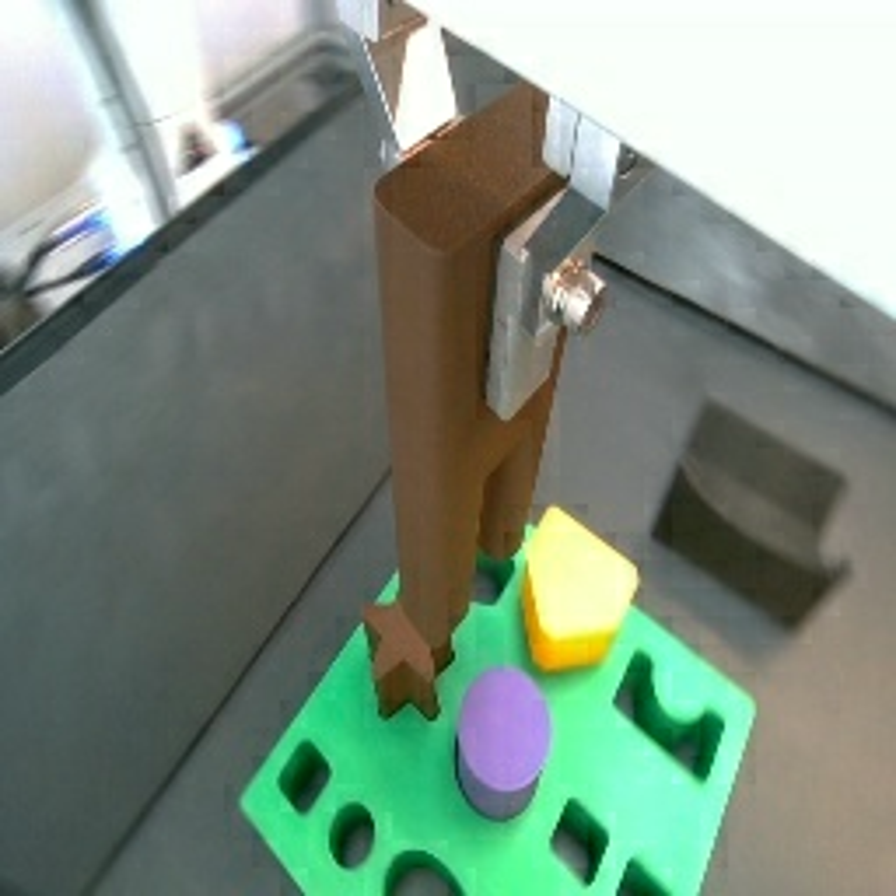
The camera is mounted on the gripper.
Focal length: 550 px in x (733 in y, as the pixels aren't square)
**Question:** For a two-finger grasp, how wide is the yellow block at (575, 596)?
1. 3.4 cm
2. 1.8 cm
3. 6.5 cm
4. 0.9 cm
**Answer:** 3

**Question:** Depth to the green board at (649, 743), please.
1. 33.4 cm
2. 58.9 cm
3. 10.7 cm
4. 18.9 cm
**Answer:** 1

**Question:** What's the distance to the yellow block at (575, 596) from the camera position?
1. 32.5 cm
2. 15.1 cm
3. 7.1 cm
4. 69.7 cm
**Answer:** 1

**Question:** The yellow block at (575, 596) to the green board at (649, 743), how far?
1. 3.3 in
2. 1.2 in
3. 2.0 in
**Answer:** 1

